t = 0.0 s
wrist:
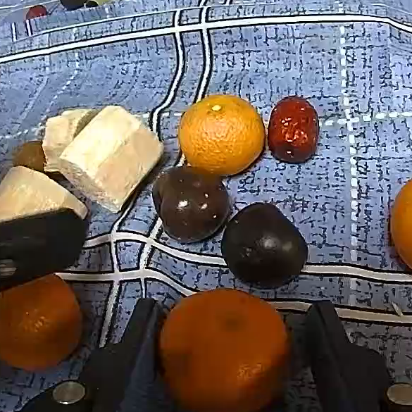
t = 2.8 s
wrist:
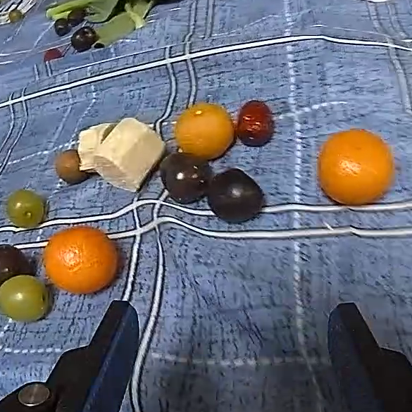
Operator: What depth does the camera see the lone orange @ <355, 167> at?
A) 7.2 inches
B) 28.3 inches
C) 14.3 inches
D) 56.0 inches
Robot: A) 7.2 inches
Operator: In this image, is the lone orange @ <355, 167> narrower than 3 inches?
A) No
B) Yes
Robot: B) Yes
